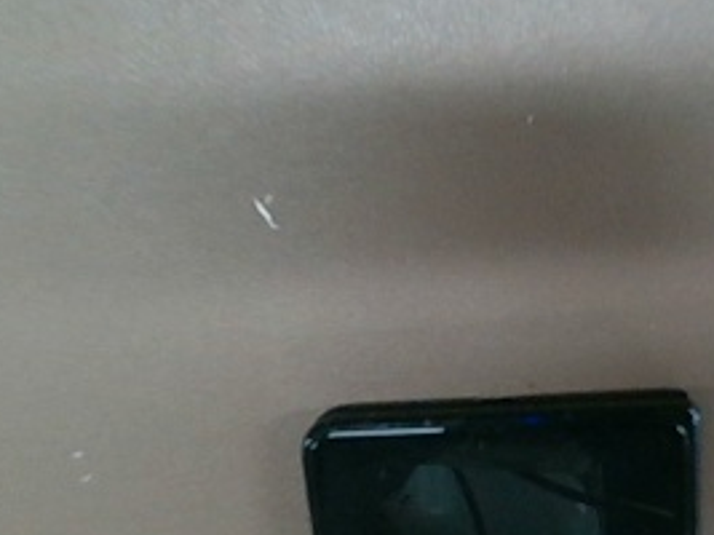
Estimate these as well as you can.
- Depth reading at point [688, 188]? Round it. Say it as you would aloud.
- Eighteen centimetres.
- Work out how far point [688, 298] is from point [688, 188]. Round it. Say it as you would aloud.
- Two centimetres.
- How much distance lies between point [501, 498] and point [595, 92], point to point? Round it. Say it as you would aloud.
- Seven centimetres.
- Where along the depth axis is point [62, 274], counting from the camera? Round it. Say it as you would aloud.
- Twenty centimetres.
- Estimate the distance from the camera to point [648, 274]. Round it. Say it as you would aloud.
- Eighteen centimetres.
- How far is point [688, 298] from where the picture was taken? Round it. Say it as you would aloud.
- Eighteen centimetres.
- Where along the depth axis is point [544, 365], counting from the camera? Round it. Say it as you would aloud.
- Nineteen centimetres.
- If I drew a straight line from point [544, 365] to point [62, 274], how long would it be? Round it. Say it as you would aloud.
- Nine centimetres.
